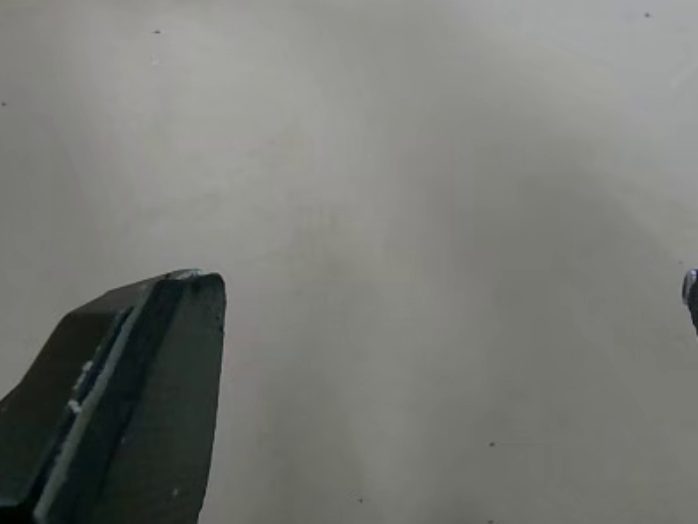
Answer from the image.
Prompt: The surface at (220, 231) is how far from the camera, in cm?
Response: About 18.3 centimeters from the camera.

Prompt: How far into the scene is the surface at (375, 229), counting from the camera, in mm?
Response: I'd estimate 183 millimeters.

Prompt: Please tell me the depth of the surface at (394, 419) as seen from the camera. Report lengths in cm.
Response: Around 14.4 centimeters.

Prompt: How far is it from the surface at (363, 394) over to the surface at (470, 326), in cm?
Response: About 3.1 centimeters.

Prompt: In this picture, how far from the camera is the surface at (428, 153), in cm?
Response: Close to 20.3 centimeters.

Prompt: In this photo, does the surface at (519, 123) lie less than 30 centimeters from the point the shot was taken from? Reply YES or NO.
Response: YES

